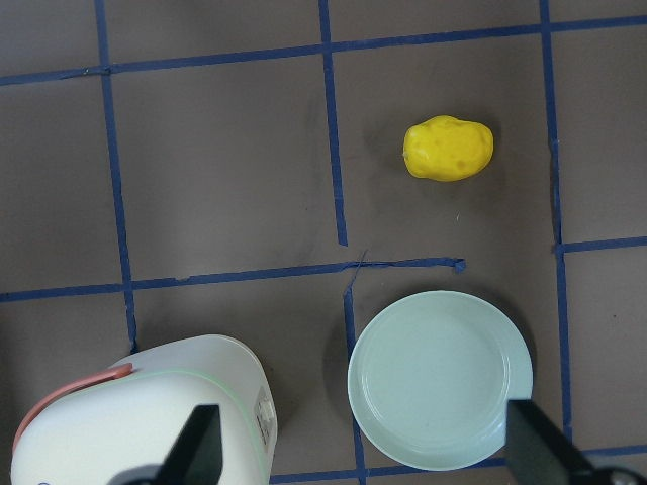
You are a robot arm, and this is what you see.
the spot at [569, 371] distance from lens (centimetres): 52.9
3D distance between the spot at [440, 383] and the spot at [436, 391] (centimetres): 1.0
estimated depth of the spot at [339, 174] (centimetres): 51.6
